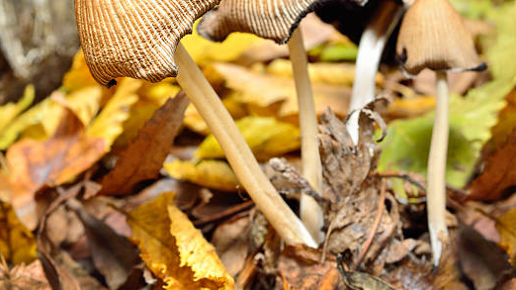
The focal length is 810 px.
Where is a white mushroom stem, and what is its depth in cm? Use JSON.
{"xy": [307, 137], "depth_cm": 24.1}
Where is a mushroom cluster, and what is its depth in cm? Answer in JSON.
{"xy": [268, 8], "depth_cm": 22.0}
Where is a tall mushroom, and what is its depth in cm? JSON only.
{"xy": [152, 30], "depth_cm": 19.6}
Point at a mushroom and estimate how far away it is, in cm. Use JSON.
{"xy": [280, 14], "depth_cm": 21.9}
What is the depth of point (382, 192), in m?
0.24
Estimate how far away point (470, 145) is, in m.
0.27
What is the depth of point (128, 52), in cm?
19.6
